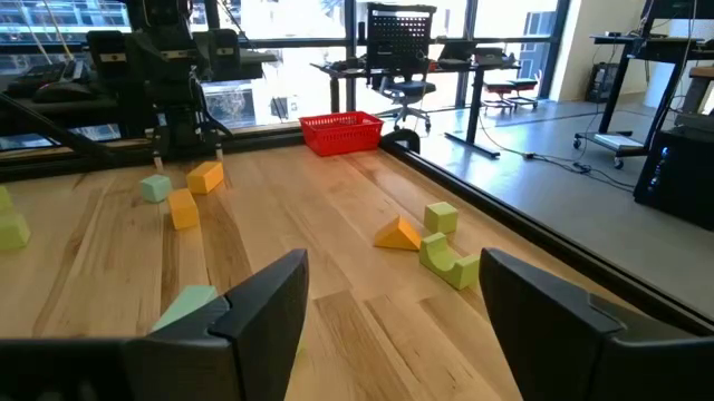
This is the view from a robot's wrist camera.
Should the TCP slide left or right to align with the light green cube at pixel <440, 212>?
Right.

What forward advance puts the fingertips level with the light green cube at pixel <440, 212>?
Approx. 0.319 m.

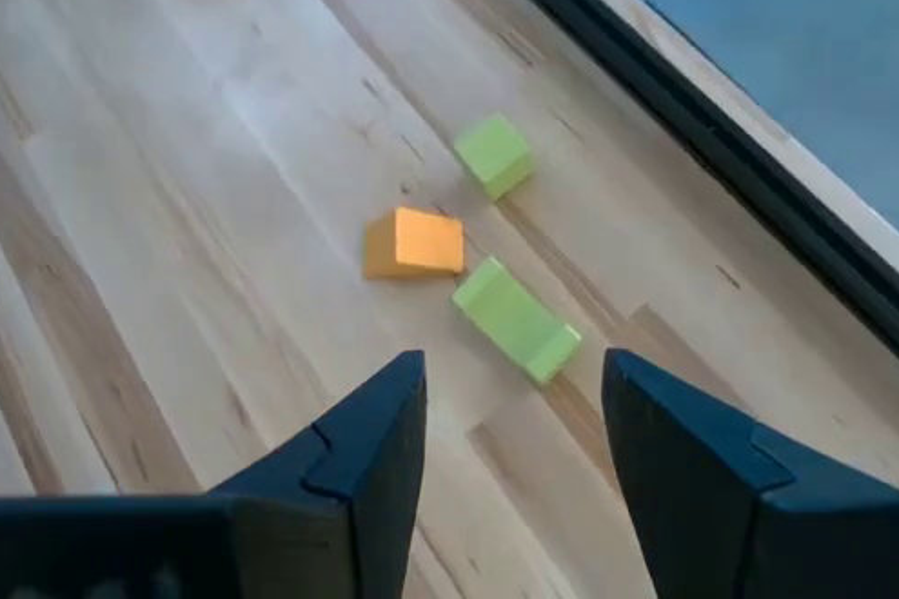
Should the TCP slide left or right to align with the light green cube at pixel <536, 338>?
Right.

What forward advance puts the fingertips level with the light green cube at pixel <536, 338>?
Approx. 0.160 m.

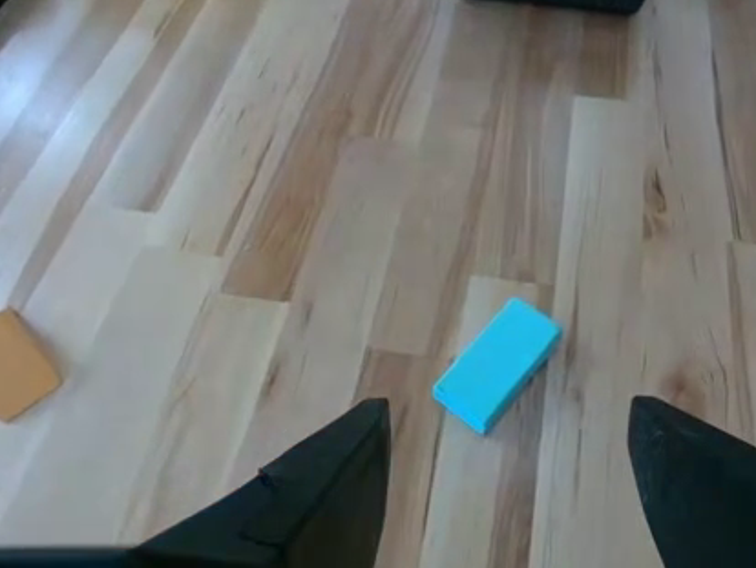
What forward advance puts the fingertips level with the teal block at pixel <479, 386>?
Approx. 0.140 m.

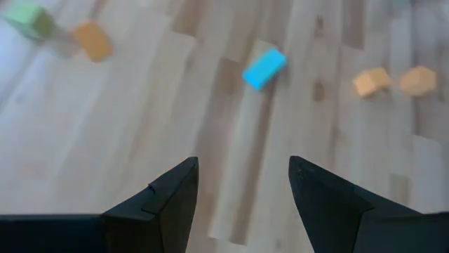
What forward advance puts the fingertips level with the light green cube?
Approx. 0.192 m.

